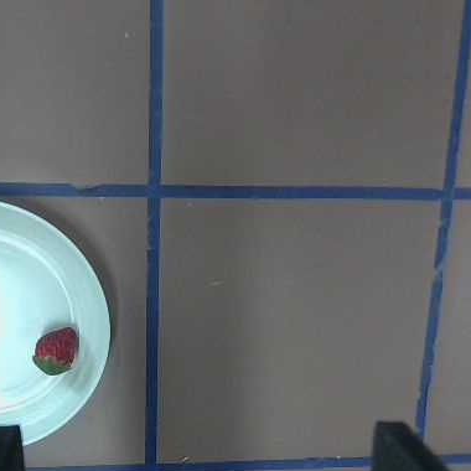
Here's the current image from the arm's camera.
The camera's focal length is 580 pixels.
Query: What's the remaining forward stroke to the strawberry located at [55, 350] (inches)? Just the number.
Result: 10.5
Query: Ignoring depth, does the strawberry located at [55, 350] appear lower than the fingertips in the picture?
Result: no
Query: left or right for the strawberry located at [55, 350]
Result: left
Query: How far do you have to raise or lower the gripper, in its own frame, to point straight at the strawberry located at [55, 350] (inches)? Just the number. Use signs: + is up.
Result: -2.3
